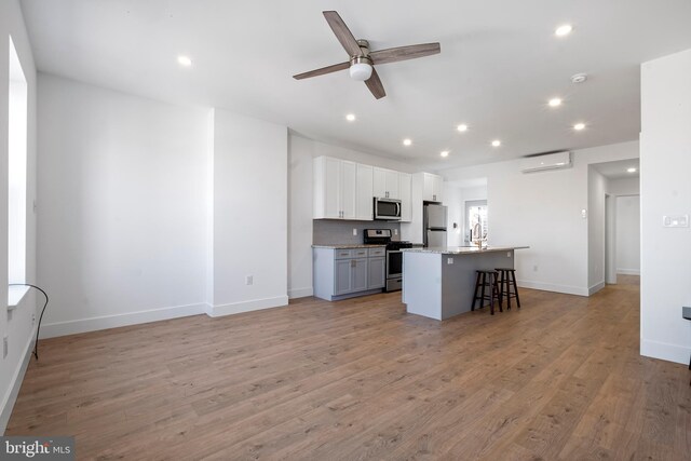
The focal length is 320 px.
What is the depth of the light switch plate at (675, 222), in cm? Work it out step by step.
Edge pixels: (662, 221), (689, 221)
Actual size ≈ 23.1 cm
Size in pixels = 689 − 662 = 27 px
Depth = focal length × actual size ÷ size in pixels = 320 × 23.1 ÷ 27 = 273.8 cm
